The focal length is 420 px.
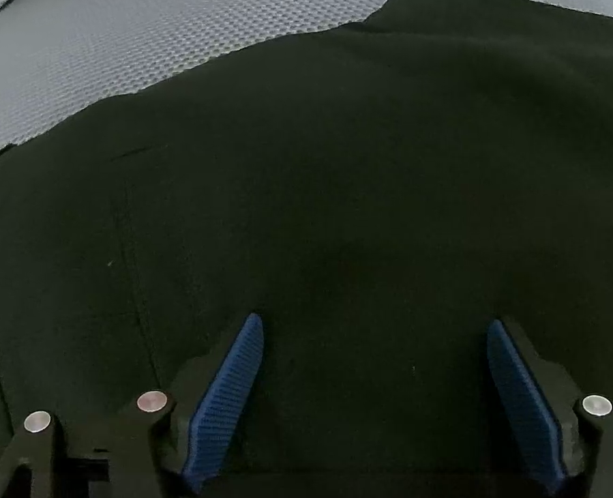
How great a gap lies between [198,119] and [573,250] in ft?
0.469

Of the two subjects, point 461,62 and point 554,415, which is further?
point 461,62

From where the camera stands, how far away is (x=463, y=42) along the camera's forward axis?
0.552 feet

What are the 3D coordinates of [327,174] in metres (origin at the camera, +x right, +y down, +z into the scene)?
(0.007, -0.025, 0.138)

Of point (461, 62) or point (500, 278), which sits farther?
point (461, 62)

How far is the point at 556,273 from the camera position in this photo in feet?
0.382

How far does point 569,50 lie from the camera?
16.6 cm

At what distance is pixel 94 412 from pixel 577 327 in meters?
0.150

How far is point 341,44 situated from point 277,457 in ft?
0.533

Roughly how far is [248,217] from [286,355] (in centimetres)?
4.6

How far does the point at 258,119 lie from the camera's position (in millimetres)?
150

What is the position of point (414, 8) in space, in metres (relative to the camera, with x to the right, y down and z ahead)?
(0.053, -0.124, 0.186)

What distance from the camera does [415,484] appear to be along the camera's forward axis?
9.6 cm

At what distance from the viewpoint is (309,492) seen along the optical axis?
9.7 centimetres

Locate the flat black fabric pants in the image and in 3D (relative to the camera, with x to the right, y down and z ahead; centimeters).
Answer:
[371,171], at (2.2, -2.6, 13.7)

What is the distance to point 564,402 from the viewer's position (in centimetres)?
6.9

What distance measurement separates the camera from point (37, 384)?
11.5 cm

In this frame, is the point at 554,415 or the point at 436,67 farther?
the point at 436,67
